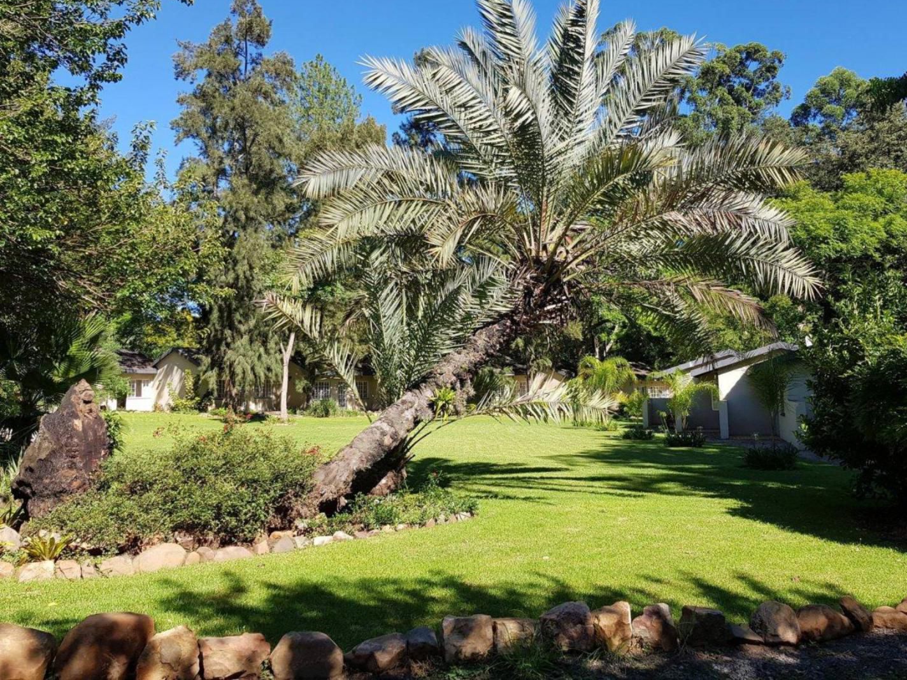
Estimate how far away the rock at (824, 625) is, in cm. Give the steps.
Edge pixels: (798, 623), (852, 623)
Actual size: about 35.8 cm
Size in pixels = 852 - 798 = 54 px
Focal length: about 680 px
Depth = focal length * actual size / size in pixels = 680 * 35.8 / 54 = 450.8 cm
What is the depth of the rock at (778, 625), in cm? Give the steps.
Edge pixels: (749, 624), (799, 625)
Actual size: about 32.3 cm
Size in pixels = sqrt((799 - 749)^2 + (625 - 624)^2) = 50 px
Depth = focal length * actual size / size in pixels = 680 * 32.3 / 50 = 439.3 cm
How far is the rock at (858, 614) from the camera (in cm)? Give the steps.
Edge pixels: (841, 598), (872, 628)
Actual size: about 29.9 cm
Size in pixels = sqrt((872 - 841)^2 + (628 - 598)^2) = 43 px
Depth = focal length * actual size / size in pixels = 680 * 29.9 / 43 = 472.8 cm
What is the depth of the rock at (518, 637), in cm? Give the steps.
Edge pixels: (494, 633), (538, 633)
Actual size: about 26.9 cm
Size in pixels = 538 - 494 = 44 px
Depth = focal length * actual size / size in pixels = 680 * 26.9 / 44 = 415.7 cm
